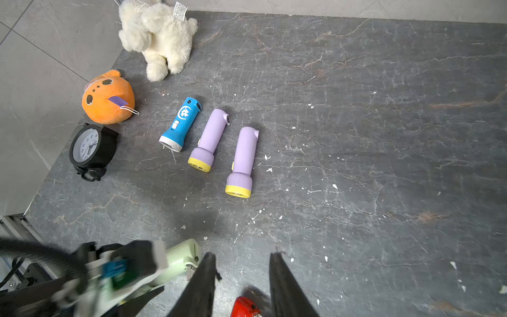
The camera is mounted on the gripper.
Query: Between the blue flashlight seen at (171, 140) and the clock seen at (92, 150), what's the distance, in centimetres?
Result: 23.7 centimetres.
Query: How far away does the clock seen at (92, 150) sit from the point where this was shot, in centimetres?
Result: 43.7 centimetres.
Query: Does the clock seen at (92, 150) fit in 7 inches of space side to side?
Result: Yep.
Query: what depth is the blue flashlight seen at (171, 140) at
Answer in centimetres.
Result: 36.3 centimetres.
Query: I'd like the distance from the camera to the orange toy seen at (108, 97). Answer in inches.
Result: 15.7 inches.
